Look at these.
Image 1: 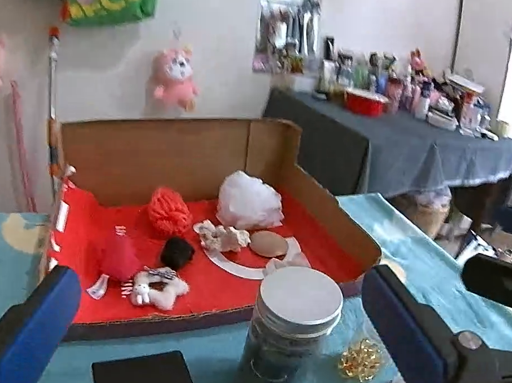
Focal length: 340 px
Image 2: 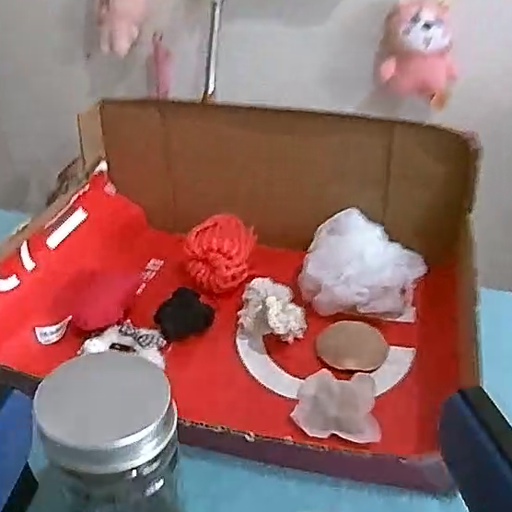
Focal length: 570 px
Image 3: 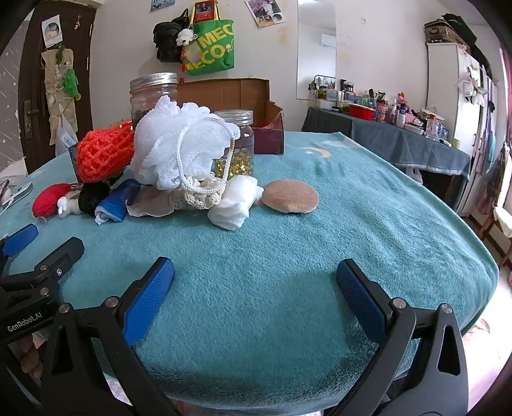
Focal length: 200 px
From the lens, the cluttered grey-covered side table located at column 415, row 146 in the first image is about 943 mm away.
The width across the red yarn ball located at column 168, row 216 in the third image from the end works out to 66 mm.
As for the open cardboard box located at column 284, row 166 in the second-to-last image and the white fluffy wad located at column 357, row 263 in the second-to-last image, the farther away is the open cardboard box.
